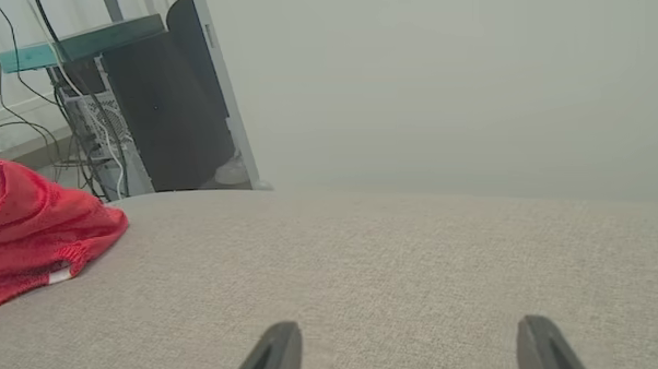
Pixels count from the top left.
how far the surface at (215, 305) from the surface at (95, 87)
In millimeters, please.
1360 mm
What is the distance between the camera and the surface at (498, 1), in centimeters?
68.4 cm
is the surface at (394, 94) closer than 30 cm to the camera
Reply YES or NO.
NO
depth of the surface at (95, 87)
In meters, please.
1.568 m
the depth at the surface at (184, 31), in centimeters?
176.7 cm
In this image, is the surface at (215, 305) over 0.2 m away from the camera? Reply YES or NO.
YES
